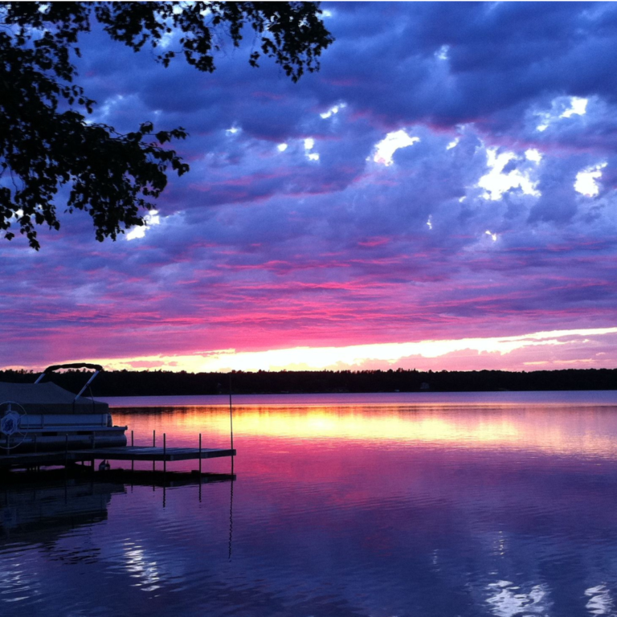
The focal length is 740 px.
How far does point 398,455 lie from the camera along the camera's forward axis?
2103 inches

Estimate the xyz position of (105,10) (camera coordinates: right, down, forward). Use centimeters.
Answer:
(-391, -574, 1423)

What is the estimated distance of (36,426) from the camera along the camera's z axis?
1535 inches

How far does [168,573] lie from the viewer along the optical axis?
1802 cm

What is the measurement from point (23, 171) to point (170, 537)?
1279cm

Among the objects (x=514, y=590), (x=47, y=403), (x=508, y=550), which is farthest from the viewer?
(x=47, y=403)

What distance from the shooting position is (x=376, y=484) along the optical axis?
122 ft

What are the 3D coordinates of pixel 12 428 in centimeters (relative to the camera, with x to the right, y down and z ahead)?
(-1473, 598, 3672)

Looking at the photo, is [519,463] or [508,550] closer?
[508,550]

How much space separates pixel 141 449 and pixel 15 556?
20629mm

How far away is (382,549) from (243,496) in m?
13.0

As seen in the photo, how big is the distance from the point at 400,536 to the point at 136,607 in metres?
10.4

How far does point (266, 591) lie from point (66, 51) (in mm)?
12214

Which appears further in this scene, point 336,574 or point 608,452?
point 608,452

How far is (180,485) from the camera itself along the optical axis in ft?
121

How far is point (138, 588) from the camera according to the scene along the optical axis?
16.4m

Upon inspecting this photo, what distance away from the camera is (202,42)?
47.5 feet

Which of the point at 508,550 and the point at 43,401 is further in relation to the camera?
the point at 43,401

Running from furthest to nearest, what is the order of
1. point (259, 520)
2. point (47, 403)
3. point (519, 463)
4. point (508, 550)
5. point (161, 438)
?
point (161, 438), point (519, 463), point (47, 403), point (259, 520), point (508, 550)

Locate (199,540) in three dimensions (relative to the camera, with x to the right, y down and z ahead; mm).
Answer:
(-3345, 7122, 22672)

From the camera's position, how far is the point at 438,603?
616 inches

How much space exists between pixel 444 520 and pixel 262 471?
19.7 m

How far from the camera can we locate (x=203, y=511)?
28422 millimetres
